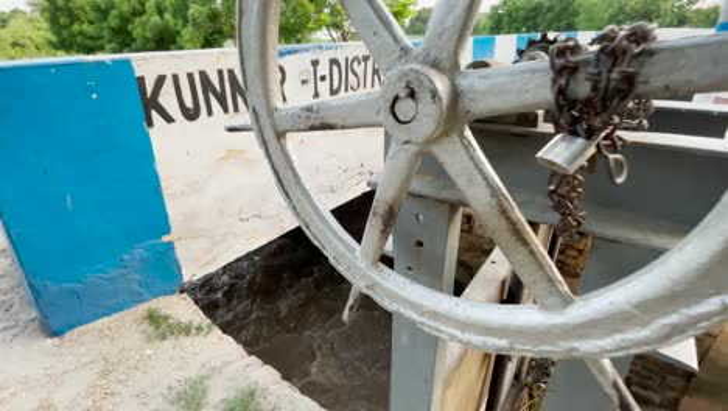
### Kindly provide the distance between the padlock at (567,153) and the rusty chain at (596,111). Answer in centimeters.
Approx. 5cm

### How far back from the lens is the rusty chain in centimeters?
Approx. 45cm

### The handwheel hub width in centimeters?
Approx. 9cm

### How far does the camera sit from the padlock in centimeters?
Approx. 45cm

